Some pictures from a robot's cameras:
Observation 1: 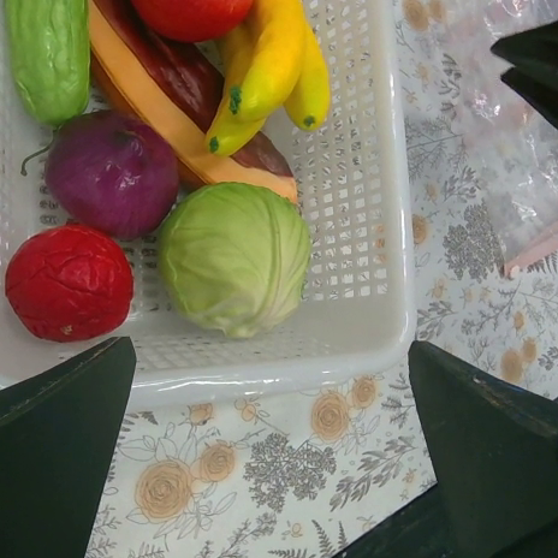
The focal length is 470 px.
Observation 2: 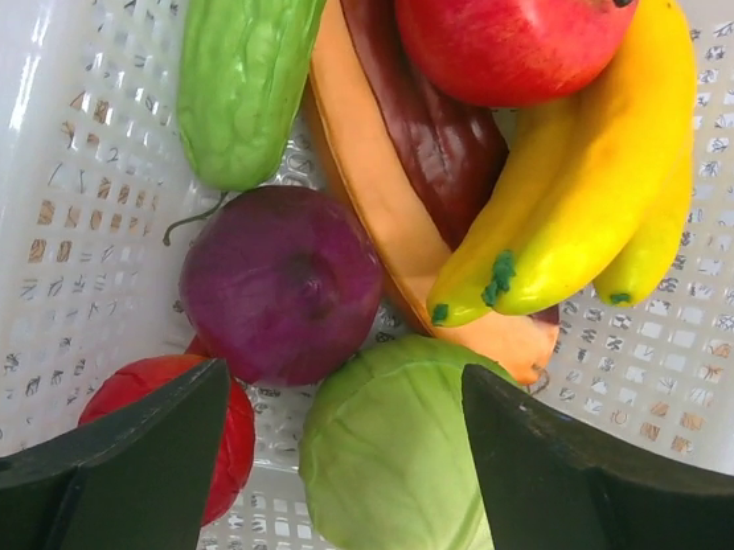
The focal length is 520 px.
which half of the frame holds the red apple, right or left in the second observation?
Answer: Right.
